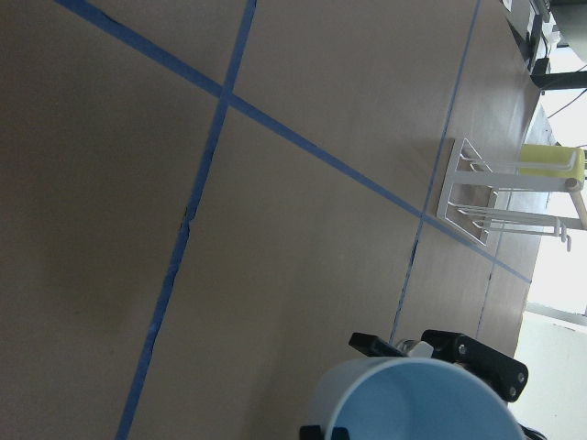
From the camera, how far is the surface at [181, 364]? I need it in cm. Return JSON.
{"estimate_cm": 33.8}
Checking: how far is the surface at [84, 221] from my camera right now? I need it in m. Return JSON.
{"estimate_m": 0.266}
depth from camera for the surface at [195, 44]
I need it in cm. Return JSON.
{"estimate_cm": 30.5}
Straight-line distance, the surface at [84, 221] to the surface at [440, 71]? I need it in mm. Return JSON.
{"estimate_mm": 515}
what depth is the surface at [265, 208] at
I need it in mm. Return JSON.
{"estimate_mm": 382}
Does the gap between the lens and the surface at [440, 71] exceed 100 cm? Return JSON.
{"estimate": false}
